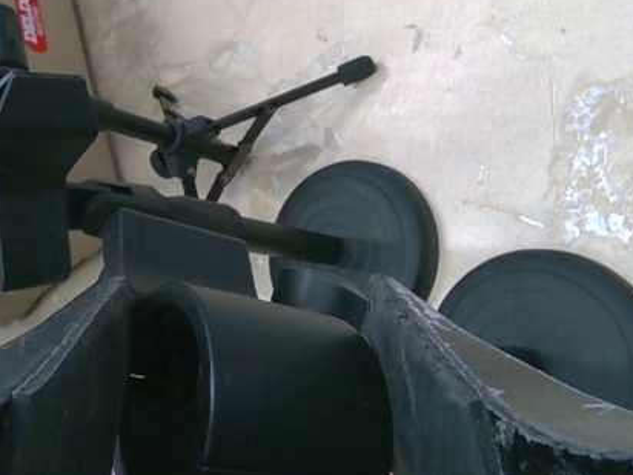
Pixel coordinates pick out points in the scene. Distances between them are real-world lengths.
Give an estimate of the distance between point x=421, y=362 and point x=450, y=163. 269 millimeters
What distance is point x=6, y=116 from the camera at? 199 millimeters
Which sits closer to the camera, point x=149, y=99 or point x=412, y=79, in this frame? Point x=412, y=79
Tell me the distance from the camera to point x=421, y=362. 113 millimeters
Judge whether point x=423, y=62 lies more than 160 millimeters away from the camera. Yep
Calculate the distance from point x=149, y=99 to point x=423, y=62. 247 millimeters
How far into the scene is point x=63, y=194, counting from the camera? 234 millimeters
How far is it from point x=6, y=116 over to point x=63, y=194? 42 millimeters
